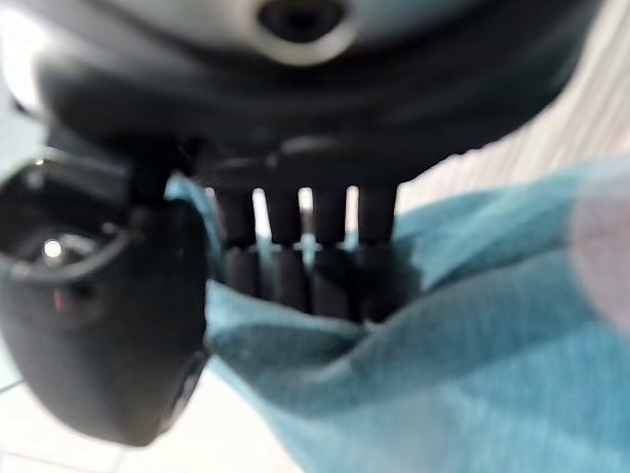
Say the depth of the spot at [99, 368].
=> Roughly 6.9 centimetres.
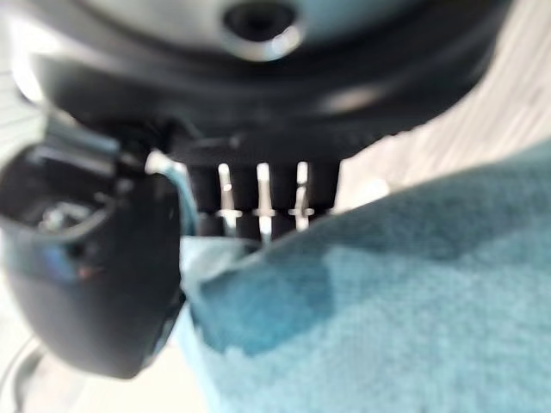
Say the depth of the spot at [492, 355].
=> Roughly 7.9 centimetres.
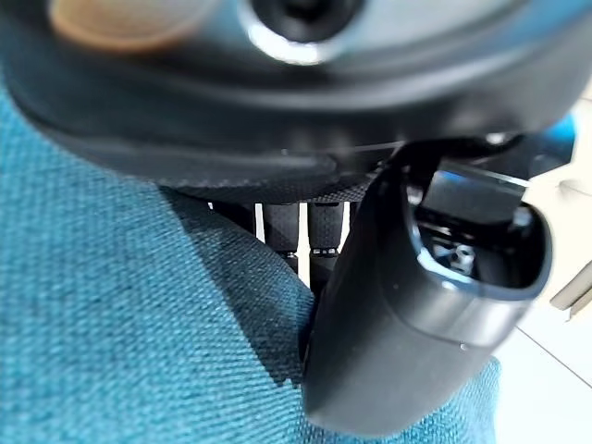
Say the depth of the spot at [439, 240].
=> Roughly 6.5 centimetres.
